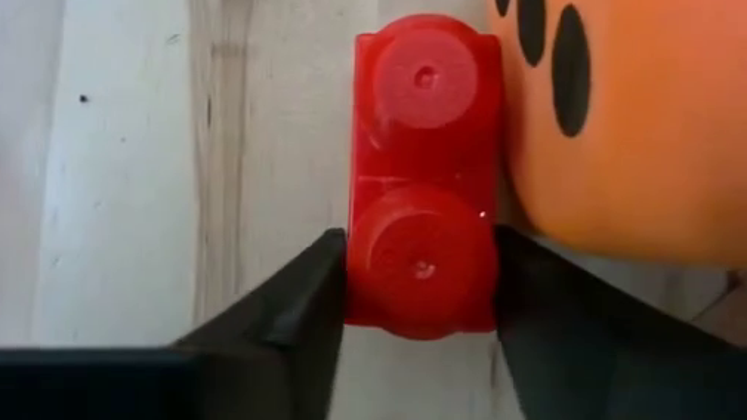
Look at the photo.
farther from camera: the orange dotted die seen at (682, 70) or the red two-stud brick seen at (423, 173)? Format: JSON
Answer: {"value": "red two-stud brick"}
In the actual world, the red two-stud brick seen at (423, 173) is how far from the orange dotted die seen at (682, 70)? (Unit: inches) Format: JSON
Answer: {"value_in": 2.0}
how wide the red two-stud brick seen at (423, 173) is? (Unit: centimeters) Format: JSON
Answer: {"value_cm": 2.8}
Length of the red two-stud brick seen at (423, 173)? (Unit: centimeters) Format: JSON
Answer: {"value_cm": 5.8}
